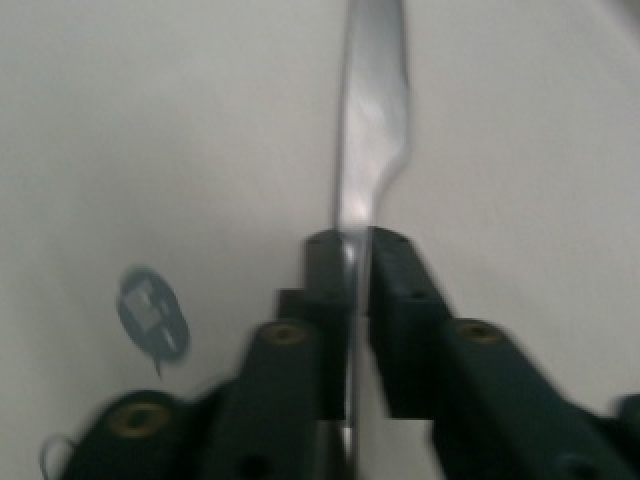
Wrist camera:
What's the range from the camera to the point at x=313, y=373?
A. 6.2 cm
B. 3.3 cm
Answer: A. 6.2 cm
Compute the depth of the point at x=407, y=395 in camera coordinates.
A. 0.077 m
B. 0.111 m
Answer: A. 0.077 m
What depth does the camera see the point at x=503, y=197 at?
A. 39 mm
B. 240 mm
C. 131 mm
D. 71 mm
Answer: C. 131 mm
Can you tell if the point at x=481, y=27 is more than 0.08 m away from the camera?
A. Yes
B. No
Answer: A. Yes
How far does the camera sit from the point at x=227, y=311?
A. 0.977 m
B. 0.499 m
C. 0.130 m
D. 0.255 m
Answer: C. 0.130 m
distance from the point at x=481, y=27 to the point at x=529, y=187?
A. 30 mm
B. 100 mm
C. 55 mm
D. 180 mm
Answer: C. 55 mm
